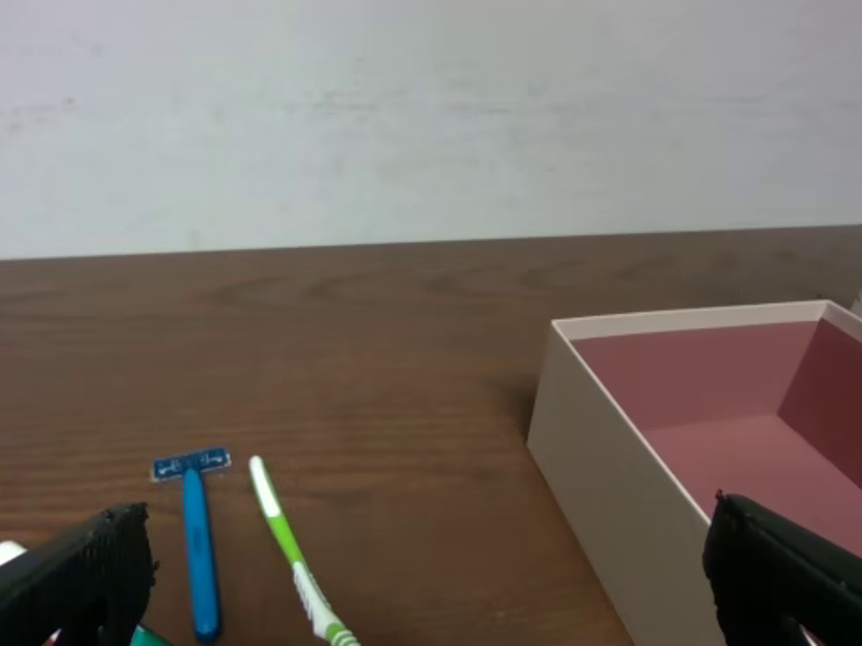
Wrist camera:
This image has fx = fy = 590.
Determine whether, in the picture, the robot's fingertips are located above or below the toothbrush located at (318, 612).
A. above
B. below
A.
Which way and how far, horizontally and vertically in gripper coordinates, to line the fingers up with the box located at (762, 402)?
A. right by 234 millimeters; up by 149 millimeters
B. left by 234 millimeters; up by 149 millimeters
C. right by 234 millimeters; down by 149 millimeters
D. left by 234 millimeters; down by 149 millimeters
C.
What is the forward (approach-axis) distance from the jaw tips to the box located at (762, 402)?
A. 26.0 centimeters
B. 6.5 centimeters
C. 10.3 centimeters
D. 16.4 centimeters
A.
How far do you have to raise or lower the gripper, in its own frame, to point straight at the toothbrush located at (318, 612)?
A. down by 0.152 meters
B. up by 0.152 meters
A.
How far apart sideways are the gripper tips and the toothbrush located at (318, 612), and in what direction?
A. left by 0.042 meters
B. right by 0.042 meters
A.
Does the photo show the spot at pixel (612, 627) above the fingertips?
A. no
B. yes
A.
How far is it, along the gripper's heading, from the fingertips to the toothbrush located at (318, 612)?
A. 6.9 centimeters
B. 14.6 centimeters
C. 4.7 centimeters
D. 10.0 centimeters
D.
